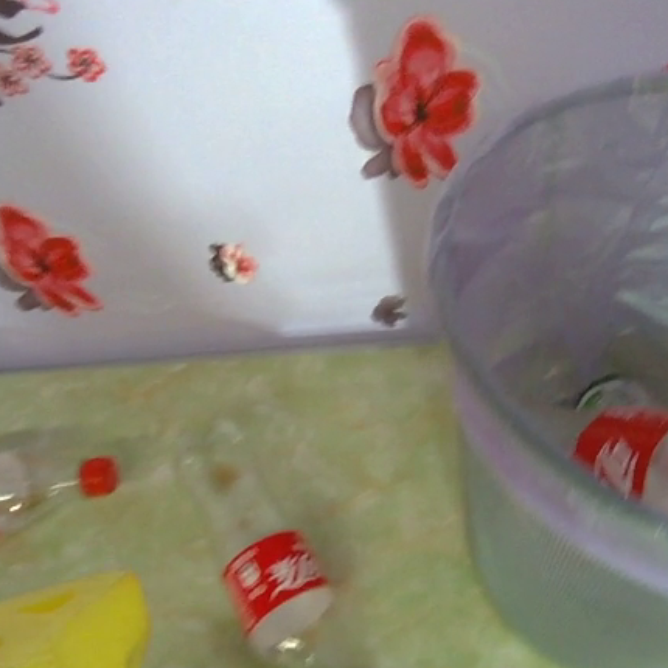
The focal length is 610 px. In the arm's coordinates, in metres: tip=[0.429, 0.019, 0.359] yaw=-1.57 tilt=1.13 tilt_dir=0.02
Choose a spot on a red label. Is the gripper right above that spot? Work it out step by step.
Red label: at (617, 445)
Going straight down, the gripper lands: below the image
Gap right in the image ≈ 0.079 m
Gap up in the image ≈ 0.102 m
Image right, in the arm's axes = (cos(yaw), sin(yaw)) = (cos(-1.57), sin(-1.57)) = (0.001, -1.000)
Image up, in the arm's axes = (-sin(yaw), cos(yaw)) = (1.000, 0.001)
Move = gap right × image right + gap up × image up = 0.079 × (0.001, -1.000) + 0.102 × (1.000, 0.001) = (0.102, -0.079) m
Goal = tip + move = (0.429, 0.019) + (0.102, -0.079) = (0.531, -0.060) m
Length of the move = √(0.102² + (-0.079)²) = 0.129 m
Lined up (within 0.02 m)? 0.129 ≥ 0.02, so no
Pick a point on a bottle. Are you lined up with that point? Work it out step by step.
Bottle: at (280, 589)
Going straight down, the gripper lands: below the image
Gap right in the image ≈ -0.100 m
Gap up in the image ≈ 0.098 m
Image right, in the arm's axes = (cos(yaw), sin(yaw)) = (cos(-1.57), sin(-1.57)) = (0.001, -1.000)
Image up, in the arm's axes = (-sin(yaw), cos(yaw)) = (1.000, 0.001)
Move = gap right × image right + gap up × image up = -0.100 × (0.001, -1.000) + 0.098 × (1.000, 0.001) = (0.098, 0.100) m
Goal = tip + move = (0.429, 0.019) + (0.098, 0.100) = (0.527, 0.119) m
Length of the move = √(0.098² + 0.100²) = 0.140 m
Lined up (within 0.02 m)? 0.140 ≥ 0.02, so no
